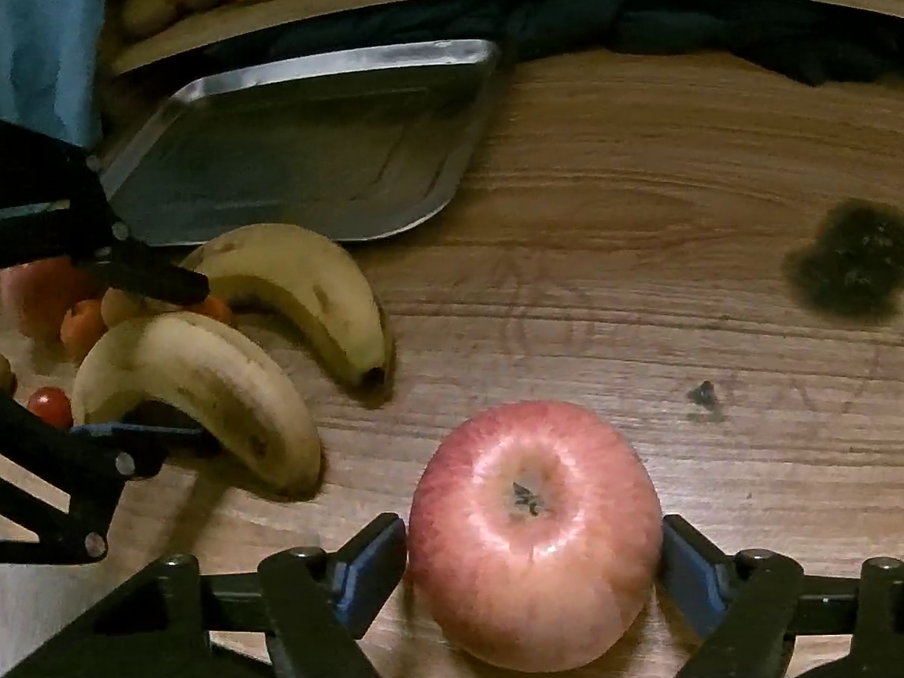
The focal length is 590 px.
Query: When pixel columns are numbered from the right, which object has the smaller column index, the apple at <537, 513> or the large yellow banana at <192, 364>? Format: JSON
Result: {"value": "the apple"}
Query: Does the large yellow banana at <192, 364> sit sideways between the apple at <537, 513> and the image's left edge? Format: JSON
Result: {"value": "yes"}
